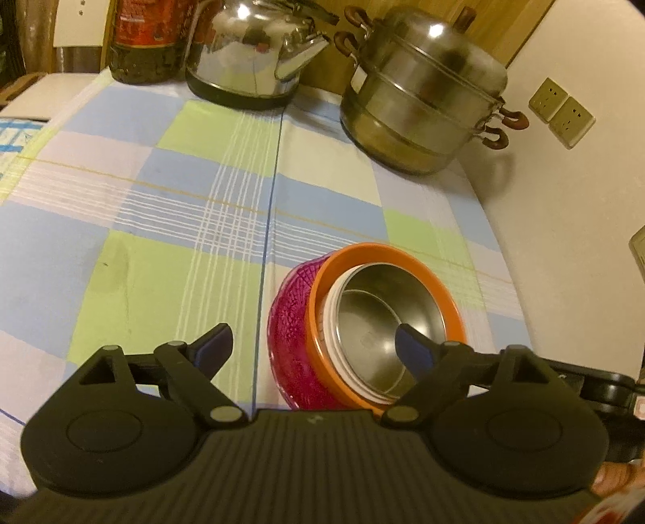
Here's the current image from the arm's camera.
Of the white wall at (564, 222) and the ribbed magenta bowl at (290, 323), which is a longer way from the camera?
white wall
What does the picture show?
A black gripper reaches over a table with nested bowls, a kettle and a lidded pot on a checked tablecloth.
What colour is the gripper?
Black
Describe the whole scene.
A table with a blue, green and white checked cloth stands against a pale wall with two socket plates. A shiny kettle and a lidded metal pot sit at the back, and a stack of bowls and a purple dish sits nearer the camera. A black two-fingered gripper spans the bottom of the view.
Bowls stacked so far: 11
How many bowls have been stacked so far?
11 bowls have been stacked so far.
